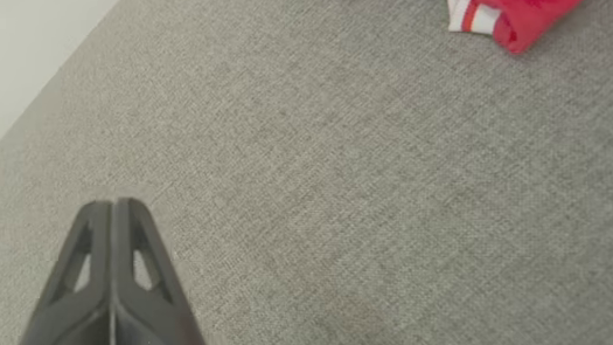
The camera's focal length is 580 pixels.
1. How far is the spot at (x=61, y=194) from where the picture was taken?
approximately 29.6 cm
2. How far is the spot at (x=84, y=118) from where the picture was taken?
approximately 33.9 cm
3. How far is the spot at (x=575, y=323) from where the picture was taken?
approximately 15.2 cm
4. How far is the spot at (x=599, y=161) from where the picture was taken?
approximately 16.8 cm
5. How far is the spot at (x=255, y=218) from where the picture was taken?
approximately 21.2 cm
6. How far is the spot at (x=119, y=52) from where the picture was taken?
approximately 36.6 cm
